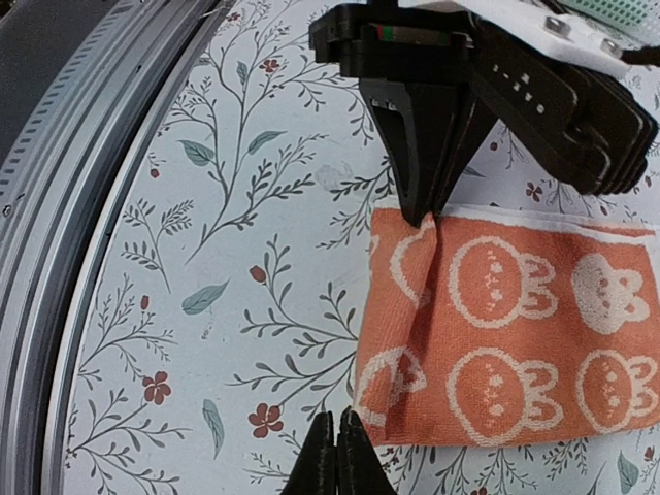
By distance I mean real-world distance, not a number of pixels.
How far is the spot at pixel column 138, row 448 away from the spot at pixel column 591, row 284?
I get 0.276 meters.
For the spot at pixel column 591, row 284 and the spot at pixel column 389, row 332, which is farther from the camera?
That's the spot at pixel column 591, row 284.
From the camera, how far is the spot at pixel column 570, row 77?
Maybe 0.058 meters.
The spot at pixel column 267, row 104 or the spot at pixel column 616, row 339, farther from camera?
The spot at pixel column 267, row 104 is deeper.
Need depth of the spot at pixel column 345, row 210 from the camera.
Looks like 0.202 meters.
